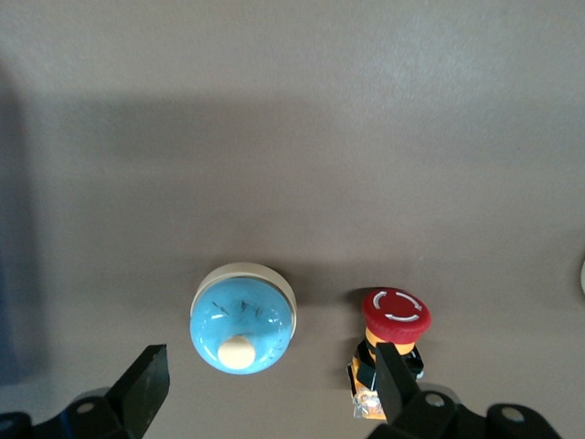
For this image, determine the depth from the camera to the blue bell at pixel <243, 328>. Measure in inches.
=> 7.4 in
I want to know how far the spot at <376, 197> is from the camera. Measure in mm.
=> 201 mm
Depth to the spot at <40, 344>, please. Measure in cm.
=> 23.2 cm
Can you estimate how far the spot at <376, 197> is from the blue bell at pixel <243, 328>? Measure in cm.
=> 10.3 cm
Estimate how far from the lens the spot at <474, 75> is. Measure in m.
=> 0.181 m
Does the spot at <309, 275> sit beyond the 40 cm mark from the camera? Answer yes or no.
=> No
